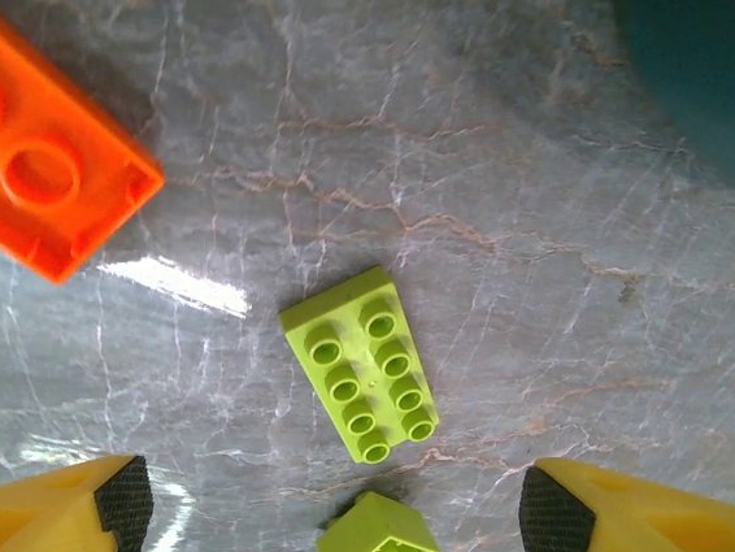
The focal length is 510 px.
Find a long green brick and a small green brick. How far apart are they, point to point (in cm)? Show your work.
Long green brick: at (359, 364), depth ≈ 14.6 cm
Small green brick: at (377, 546), depth ≈ 17.5 cm
Offset in the image plane ≈ 6.7 cm
Depth offset = 17.5 - 14.6 = 2.9 cm
Straight-line distance = sqrt(offset in the image plane^2 + depth offset^2) = sqrt(6.7^2 + 2.9^2) = 7.3 cm
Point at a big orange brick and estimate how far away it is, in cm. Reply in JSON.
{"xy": [24, 142], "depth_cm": 8.9}
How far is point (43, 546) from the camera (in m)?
0.061
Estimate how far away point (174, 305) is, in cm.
12.9
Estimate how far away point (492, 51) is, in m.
0.118
